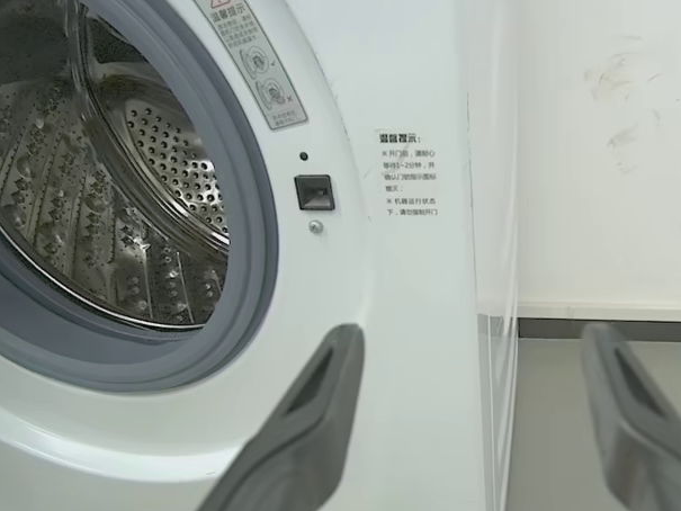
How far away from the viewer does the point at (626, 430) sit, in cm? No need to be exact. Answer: Depth: 8 cm.
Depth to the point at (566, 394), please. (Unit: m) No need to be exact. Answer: Approximately 0.83 m.
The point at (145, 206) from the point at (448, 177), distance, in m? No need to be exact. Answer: Best guess: 0.66 m.
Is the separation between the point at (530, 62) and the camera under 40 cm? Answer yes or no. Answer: no
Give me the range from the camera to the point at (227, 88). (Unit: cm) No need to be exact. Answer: Depth: 35 cm.
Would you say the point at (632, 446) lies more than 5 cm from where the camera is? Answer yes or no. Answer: yes
